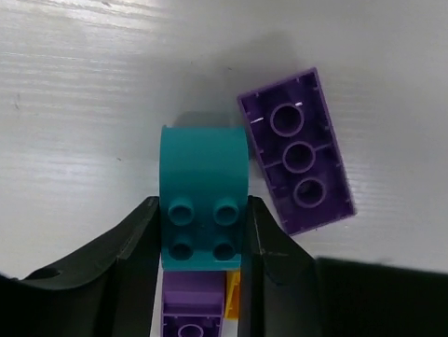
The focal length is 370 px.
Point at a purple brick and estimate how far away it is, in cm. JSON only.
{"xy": [287, 119], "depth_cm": 14.6}
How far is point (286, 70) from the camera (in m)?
0.154
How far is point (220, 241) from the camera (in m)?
0.138
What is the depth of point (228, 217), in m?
0.136
